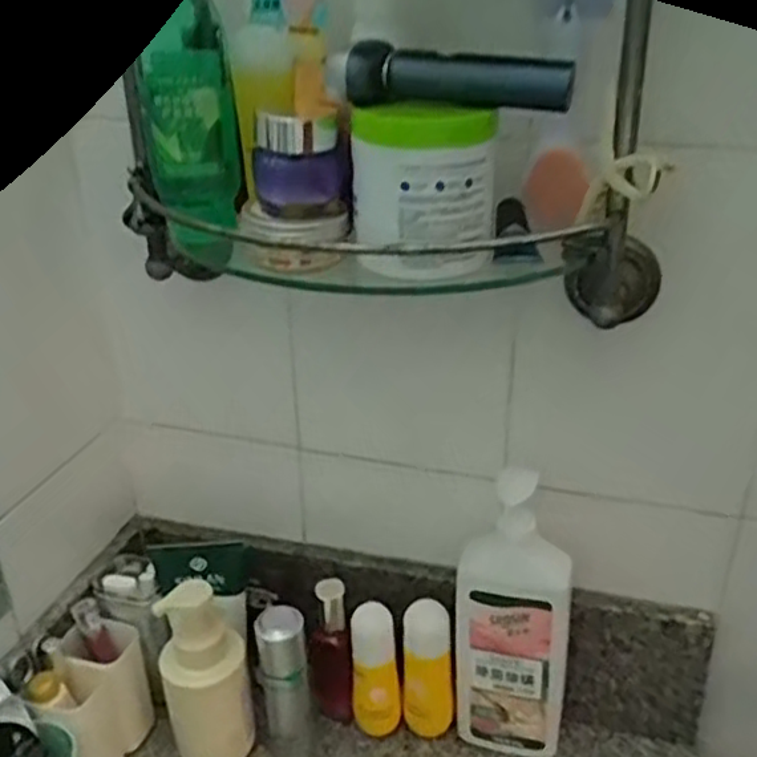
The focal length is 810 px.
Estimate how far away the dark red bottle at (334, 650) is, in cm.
77.8
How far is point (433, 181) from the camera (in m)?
0.46
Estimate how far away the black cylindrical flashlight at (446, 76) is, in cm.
47.5
